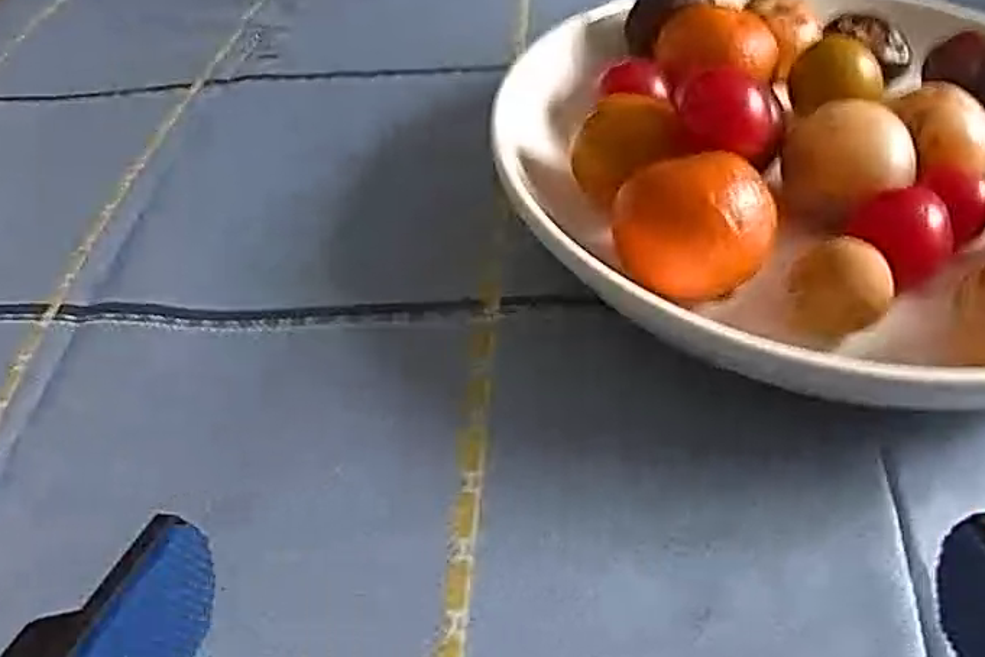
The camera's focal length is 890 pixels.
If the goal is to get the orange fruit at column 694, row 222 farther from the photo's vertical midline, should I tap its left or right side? Left
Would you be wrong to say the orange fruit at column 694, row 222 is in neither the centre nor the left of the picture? No
